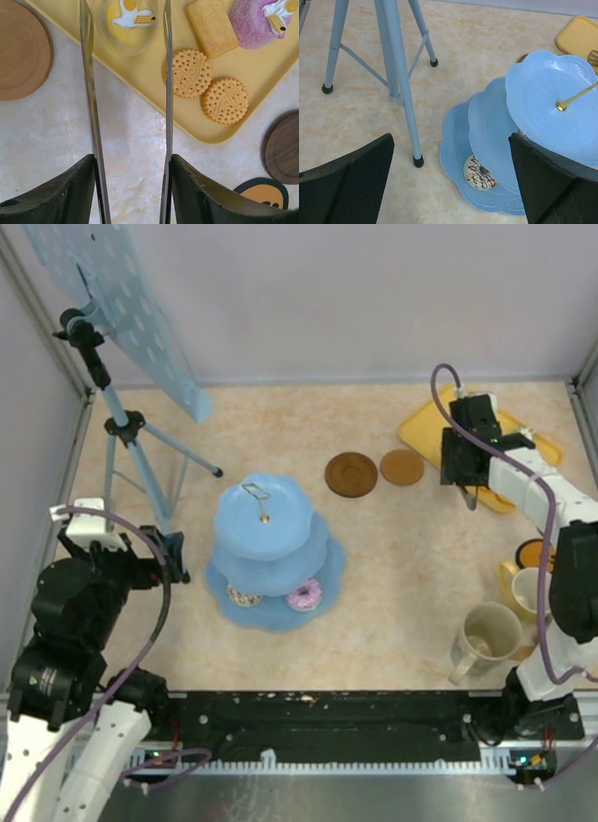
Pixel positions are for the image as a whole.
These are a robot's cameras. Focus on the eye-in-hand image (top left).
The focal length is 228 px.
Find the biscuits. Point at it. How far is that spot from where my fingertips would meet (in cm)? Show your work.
Where the fingertips would meet: pixel (133, 158), depth ~ 14.9 cm
Biscuits: pixel (190, 73), depth ~ 22.3 cm
Forward = object depth - fingertip depth = 22.3 - 14.9 = 7.4 cm
Right of the fingertips ~ 5.4 cm
Down from the fingertips ~ -7.3 cm
Total distance = sqrt(forward**2 + right**2 + down**2) = sqrt(7.4**2 + 5.4**2 + (-7.3)**2) = 11.7 cm
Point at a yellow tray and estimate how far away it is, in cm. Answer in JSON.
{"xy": [252, 63], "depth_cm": 23.8}
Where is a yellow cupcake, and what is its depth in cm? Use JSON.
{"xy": [129, 18], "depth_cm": 18.5}
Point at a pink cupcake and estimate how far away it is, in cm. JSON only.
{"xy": [260, 21], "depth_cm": 20.3}
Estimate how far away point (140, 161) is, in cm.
24.6
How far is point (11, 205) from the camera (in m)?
0.068
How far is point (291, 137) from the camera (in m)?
0.258
